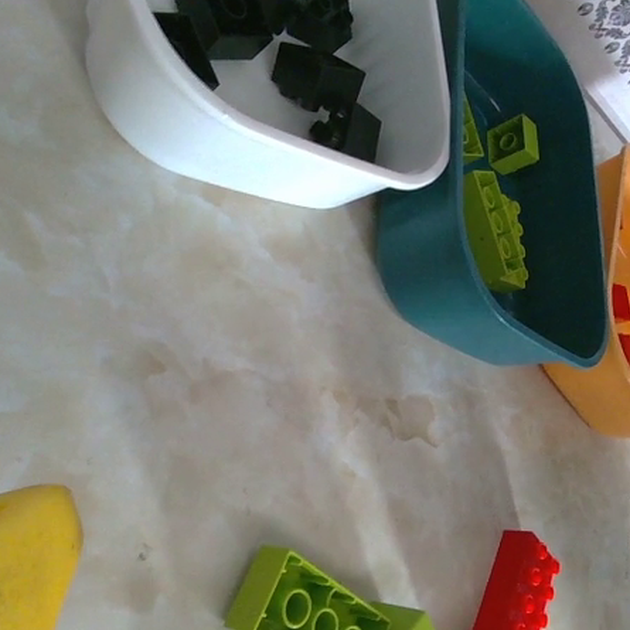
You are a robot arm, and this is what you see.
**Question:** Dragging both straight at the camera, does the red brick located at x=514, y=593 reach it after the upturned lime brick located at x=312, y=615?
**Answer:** yes

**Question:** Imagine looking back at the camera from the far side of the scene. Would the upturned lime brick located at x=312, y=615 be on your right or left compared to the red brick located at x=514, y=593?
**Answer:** right

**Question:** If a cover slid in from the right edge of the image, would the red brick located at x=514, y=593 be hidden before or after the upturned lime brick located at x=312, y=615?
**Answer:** before

